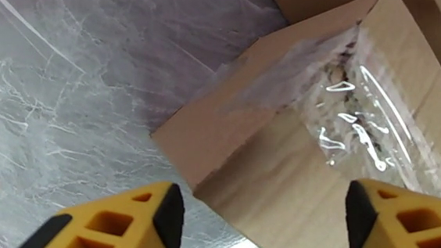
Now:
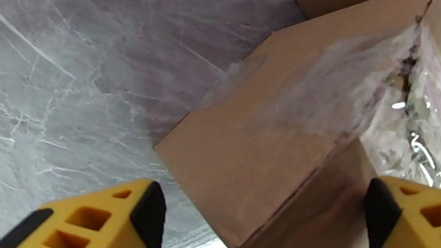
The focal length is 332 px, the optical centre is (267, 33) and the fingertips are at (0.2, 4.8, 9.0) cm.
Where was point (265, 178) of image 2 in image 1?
[225, 140]
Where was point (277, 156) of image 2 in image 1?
[238, 125]
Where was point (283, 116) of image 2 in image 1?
[248, 98]
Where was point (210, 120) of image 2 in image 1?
[198, 107]
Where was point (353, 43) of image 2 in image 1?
[309, 42]
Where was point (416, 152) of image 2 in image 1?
[358, 133]
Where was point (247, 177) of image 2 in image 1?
[214, 142]
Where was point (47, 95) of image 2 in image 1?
[59, 86]
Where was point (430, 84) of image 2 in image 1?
[367, 75]
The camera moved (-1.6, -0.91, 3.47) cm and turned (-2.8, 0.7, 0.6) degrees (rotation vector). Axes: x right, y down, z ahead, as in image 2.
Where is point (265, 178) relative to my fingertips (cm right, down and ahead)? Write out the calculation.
In image 1: (225, 140)
Lens distortion: too large to triangulate
Depth ≈ 9.2 cm
Right of the camera ≈ 0.0 cm
Down from the camera ≈ 4.3 cm
From the fingertips = (right, down, depth) − fingertips = (0.0, 4.3, 9.2) − (0.2, 4.8, 9.0) = (-0.2, -0.5, 0.2) cm
Between the fingers? yes
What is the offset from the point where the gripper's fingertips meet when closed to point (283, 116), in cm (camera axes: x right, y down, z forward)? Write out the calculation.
In image 1: (248, 98)
Lens distortion: small
Corrected for the turn = (248, 98) rotated by (2.8, -0.7, -0.6) degrees = (245, 82)
Shift in x = 245 − 283 = -38 px
Pixels from centre = 245 − 267 = -22 px
Depth = (focal length × move right − pixels from centre × move ahead) / shift = (332 × (-1.6) − (-22) × 3.47) / (-38) = (-531.2 − (-76.34)) / (-38) = -454.86 / (-38) = 12.0 cm
Right of the camera = (x − centre x) × depth / focal length = (283 − 267) × 12.0 / 332 = 0.6 cm
Down from the camera = (y − centre y) × depth / focal length = (116 − 33) × 12.0 / 332 = 3.0 cm
From the fingertips = (right, down, depth) − fingertips = (0.6, 3.0, 12.0) − (0.2, 4.8, 9.0) = (0.4, -1.8, 3.0) cm
Between the fingers? no
